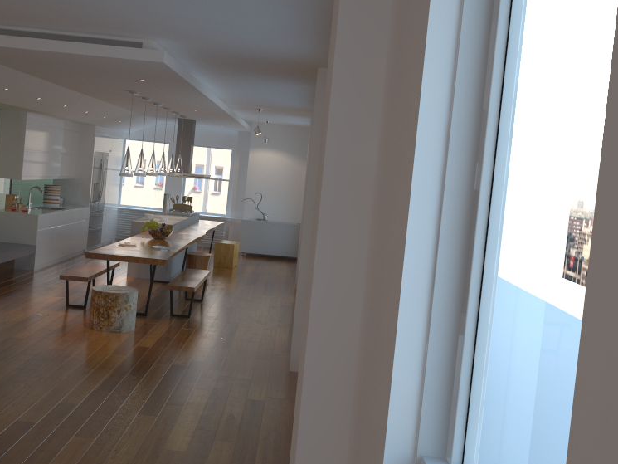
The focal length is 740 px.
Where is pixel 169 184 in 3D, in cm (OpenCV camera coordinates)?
(-297, -101, 1564)

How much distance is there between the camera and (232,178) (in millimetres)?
15640

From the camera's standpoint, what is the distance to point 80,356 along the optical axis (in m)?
6.45

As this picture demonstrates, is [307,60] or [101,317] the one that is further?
[101,317]

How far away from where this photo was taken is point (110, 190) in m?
14.4

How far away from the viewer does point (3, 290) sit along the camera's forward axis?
29.6 ft

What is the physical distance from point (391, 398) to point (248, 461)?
354 centimetres

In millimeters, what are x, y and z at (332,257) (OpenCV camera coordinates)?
(57, 62, 1802)

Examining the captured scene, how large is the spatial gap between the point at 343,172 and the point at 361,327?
376 mm

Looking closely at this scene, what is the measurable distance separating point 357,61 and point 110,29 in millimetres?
4175

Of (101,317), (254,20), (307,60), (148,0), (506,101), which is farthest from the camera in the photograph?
(101,317)

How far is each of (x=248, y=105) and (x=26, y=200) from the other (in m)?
4.03

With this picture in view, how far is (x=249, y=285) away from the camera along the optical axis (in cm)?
1114

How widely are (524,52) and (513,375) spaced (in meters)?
0.44

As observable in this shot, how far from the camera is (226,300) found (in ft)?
31.9

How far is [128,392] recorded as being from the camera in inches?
221

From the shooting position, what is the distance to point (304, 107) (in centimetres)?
1047

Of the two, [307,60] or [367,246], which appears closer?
[367,246]

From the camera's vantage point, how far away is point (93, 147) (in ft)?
42.6

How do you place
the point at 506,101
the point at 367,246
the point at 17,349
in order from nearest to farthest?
the point at 506,101, the point at 367,246, the point at 17,349

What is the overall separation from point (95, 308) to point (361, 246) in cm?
611

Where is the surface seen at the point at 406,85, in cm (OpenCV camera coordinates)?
(18, -27, 135)

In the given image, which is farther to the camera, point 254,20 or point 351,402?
point 254,20
